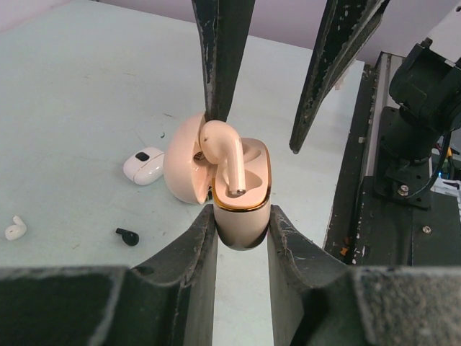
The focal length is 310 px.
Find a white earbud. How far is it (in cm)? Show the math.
Pixel: (16, 231)
Endpoints: (10, 240), (21, 220)
Apparent span = √((21 − 10)² + (240 − 220)²) = 23 px
Real span ≈ 2.2 cm
Depth = focal length × real span / apparent span = 310 × 2.2 / 23 = 29.7 cm
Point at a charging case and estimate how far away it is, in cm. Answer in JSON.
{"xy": [194, 176], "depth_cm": 10.8}
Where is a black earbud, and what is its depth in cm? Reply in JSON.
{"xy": [130, 238], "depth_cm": 32.1}
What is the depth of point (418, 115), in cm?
35.6
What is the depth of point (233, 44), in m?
0.12
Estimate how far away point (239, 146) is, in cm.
12.0
